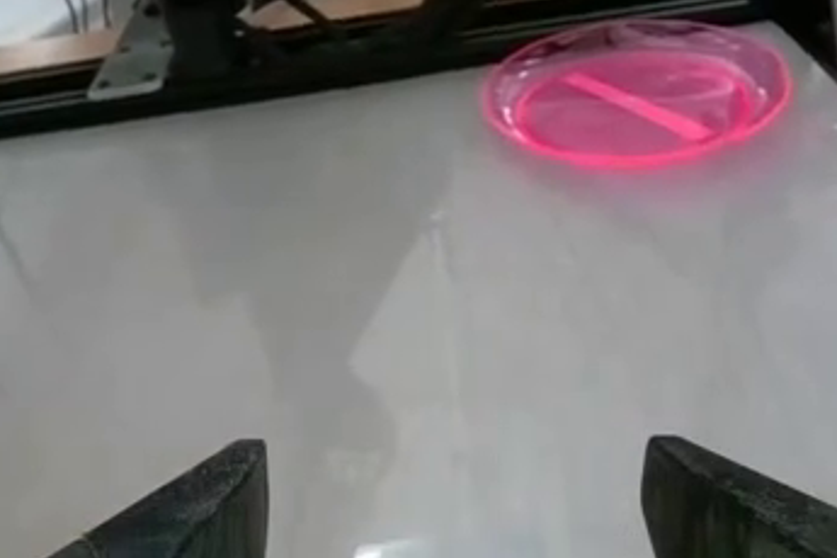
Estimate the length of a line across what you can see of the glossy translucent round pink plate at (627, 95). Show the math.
True size ≈ 15.4 cm
Edge pixels: (486, 106), (788, 80)
Size in pixels = √((788 - 486)² + (106 - 80)²) = 303 px
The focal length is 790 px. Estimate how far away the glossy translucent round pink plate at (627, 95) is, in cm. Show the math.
Distance from the camera = focal length · true size / size in pixels = 790 · 15.4 / 303 = 40.2 cm
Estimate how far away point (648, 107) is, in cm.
41.3
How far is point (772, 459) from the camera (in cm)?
25.0
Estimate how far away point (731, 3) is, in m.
0.47
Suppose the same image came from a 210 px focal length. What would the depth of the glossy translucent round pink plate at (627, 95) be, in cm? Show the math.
Distance from the camera = focal length · true size / size in pixels = 210 · 15.4 / 303 = 10.7 cm
